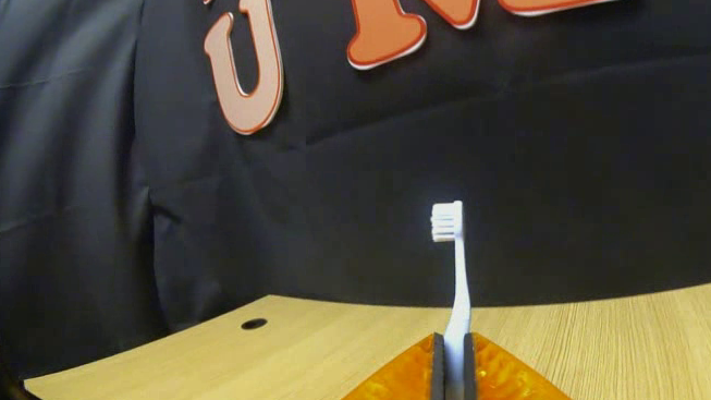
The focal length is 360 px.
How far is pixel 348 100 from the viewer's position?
0.43m

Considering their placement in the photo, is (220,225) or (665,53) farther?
(220,225)

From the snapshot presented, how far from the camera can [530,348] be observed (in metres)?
0.28

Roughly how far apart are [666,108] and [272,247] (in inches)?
25.61

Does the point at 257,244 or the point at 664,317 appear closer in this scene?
the point at 664,317

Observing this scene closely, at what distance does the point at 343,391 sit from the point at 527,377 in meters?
0.26

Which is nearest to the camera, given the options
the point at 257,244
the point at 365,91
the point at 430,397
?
the point at 430,397

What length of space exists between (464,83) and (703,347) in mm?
371

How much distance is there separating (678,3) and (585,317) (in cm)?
37.8

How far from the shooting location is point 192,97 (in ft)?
2.26

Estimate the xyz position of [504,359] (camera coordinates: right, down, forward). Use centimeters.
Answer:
(5.2, 7.0, 11.1)

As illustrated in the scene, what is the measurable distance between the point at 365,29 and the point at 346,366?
441 mm

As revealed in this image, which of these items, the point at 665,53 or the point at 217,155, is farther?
the point at 217,155

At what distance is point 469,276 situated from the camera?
40.3 cm

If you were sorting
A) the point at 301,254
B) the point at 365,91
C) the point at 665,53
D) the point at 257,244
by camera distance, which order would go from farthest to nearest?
the point at 257,244
the point at 301,254
the point at 365,91
the point at 665,53

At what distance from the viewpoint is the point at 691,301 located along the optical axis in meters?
0.21

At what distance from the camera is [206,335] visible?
54.4 cm

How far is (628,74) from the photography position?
223 millimetres

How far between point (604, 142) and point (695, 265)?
187mm

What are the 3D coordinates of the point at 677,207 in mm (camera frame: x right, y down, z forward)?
(302, 12, 227)

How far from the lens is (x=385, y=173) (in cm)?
43.1

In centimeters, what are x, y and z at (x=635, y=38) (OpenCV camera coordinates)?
(24.0, -17.0, 20.6)

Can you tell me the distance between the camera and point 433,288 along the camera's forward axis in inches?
17.43
